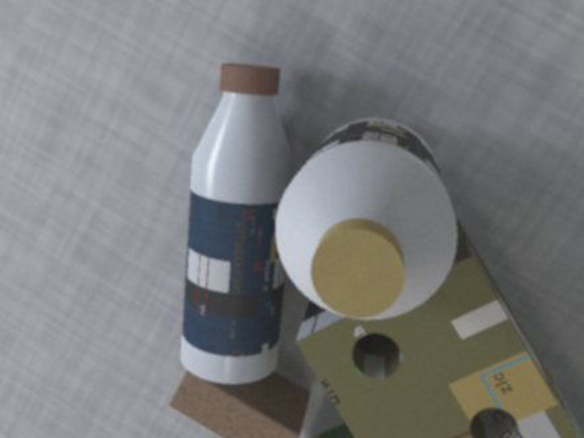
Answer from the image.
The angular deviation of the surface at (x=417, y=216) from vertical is 38 deg.
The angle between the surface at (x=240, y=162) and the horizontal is 25 deg.
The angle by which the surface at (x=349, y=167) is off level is 52 deg.
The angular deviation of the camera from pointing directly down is 18 deg.
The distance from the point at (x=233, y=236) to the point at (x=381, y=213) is 4 in.
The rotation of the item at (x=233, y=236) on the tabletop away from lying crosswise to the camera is 85 deg.
